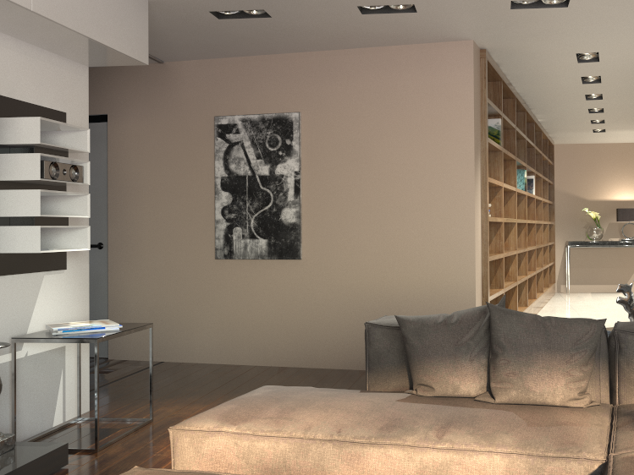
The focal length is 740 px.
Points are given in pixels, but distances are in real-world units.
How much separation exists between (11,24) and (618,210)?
993 centimetres

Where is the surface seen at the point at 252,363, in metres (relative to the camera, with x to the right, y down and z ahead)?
(-0.51, 1.01, 6.16)

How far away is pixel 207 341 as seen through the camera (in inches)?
249

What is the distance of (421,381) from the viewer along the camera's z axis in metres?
2.96

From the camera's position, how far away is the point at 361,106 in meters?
5.77

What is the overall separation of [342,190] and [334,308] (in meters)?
0.92

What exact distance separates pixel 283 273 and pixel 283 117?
4.06 ft

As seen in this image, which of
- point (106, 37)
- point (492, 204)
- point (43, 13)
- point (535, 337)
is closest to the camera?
point (535, 337)

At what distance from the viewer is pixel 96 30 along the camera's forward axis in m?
4.12

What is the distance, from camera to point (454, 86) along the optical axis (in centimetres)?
547

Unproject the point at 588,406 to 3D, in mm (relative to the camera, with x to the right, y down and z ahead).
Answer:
(1036, 651, 2757)

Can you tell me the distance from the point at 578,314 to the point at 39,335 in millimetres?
6716

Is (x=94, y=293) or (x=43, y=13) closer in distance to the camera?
(x=43, y=13)

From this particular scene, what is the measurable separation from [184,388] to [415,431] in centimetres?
313

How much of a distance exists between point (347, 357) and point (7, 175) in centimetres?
286

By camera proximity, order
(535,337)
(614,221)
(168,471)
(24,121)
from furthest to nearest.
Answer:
1. (614,221)
2. (24,121)
3. (535,337)
4. (168,471)

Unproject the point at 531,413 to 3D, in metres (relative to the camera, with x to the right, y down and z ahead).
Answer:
(0.77, 0.64, 2.61)

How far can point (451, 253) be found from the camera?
217 inches

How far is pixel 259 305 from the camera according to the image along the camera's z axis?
613cm

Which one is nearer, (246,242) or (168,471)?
(168,471)

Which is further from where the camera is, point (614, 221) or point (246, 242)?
point (614, 221)

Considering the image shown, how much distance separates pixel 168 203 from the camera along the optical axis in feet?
21.2

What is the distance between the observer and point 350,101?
580 centimetres
